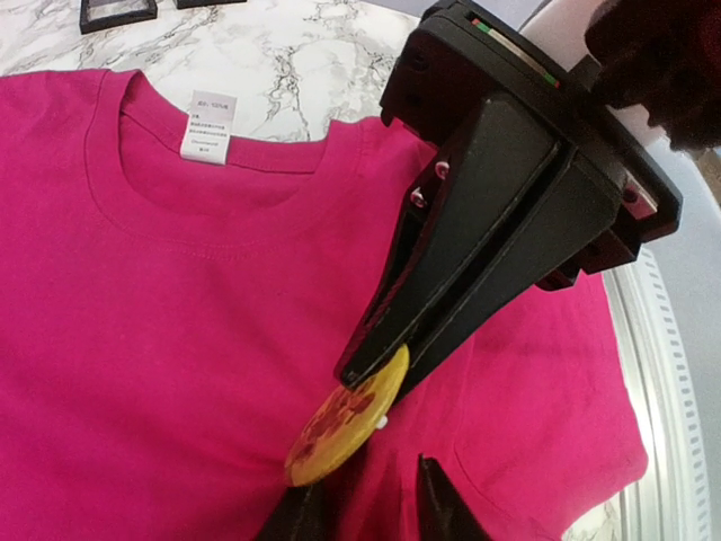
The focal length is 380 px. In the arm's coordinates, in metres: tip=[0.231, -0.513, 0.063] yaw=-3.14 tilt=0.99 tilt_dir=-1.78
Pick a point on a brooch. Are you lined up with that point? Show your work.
Brooch: at (338, 426)
Where the gripper would land if lowered vertically: (338, 476)
Offset right in the image ≈ -0.012 m
Offset up in the image ≈ 0.011 m
Image right, in the arm's axes = (cos(yaw), sin(yaw)) = (cos(-3.14), sin(-3.14)) = (-1.000, -0.002)
Image up, in the arm's axes = (-sin(yaw), cos(yaw)) = (0.002, -1.000)
Move = offset right * image right + offset up * image up = -0.012 * (-1.000, -0.002) + 0.011 * (0.002, -1.000) = (0.012, -0.011) m
New position = tip + move = (0.231, -0.513) + (0.012, -0.011) = (0.243, -0.524) m
Distance to move = sqrt(0.012^2 + (-0.011)^2) = 0.016 m
Lined up (within 0.02 m)? 0.016 < 0.02, so yes
